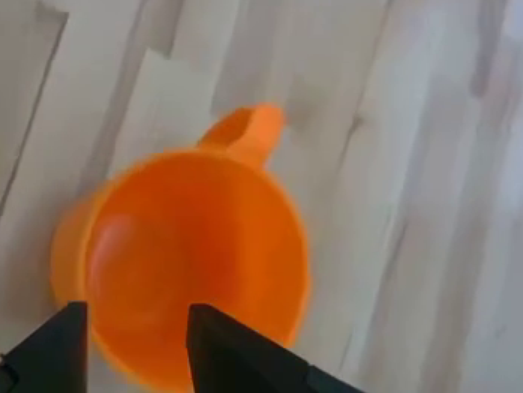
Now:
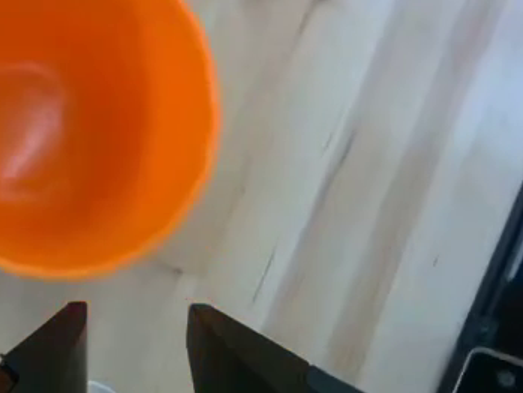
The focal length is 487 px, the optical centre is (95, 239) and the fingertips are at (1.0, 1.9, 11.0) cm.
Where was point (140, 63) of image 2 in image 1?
[233, 215]
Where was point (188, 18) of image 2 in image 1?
[274, 187]
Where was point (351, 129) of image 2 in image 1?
[402, 221]
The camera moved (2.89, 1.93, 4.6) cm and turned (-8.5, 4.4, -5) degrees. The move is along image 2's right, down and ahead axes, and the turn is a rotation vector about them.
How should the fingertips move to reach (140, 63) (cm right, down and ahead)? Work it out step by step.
Match in image 1: (233, 215)
Lens distortion: small
Without the rotation = (233, 215) rotated by (8.5, -4.4, 5) degrees = (200, 153)
Parallax in y = 153 − 63 = 90 px
Pixels from centre = 153 − 239 = -86 px
Depth = (focal length × move down − pixels from centre × move ahead) / parallax = (487 × 1.93 − (-86) × 4.6) / 90 = (939.91 − (-395.6)) / 90 = 1335.51 / 90 = 14.8 cm
Right of the camera = (x − centre x) × depth / focal length = (140 − 95) × 14.8 / 487 = 1.4 cm
Down from the camera = (y − centre y) × depth / focal length = (63 − 239) × 14.8 / 487 = -5.3 cm
From the fingertips = (right, down, depth) − fingertips = (1.4, -5.3, 14.8) − (1.0, 1.9, 11.0) = (0.4, -7.2, 3.8) cm
Between the fingers? no
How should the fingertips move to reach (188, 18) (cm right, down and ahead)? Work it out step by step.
Match in image 1: (274, 187)
Lens distortion: small
Without the rotation = (274, 187) rotated by (8.5, -4.4, 5) degrees = (243, 129)
Parallax in y = 129 − 18 = 111 px
Pixels from centre = 129 − 239 = -110 px
Depth = (focal length × move down − pixels from centre × move ahead) / parallax = (487 × 1.93 − (-110) × 4.6) / 111 = (939.91 − (-506)) / 111 = 1445.91 / 111 = 13.0 cm
Right of the camera = (x − centre x) × depth / focal length = (188 − 95) × 13.0 / 487 = 2.5 cm
Down from the camera = (y − centre y) × depth / focal length = (18 − 239) × 13.0 / 487 = -5.9 cm
From the fingertips = (right, down, depth) − fingertips = (2.5, -5.9, 13.0) − (1.0, 1.9, 11.0) = (1.5, -7.8, 2.0) cm
Between the fingers? no
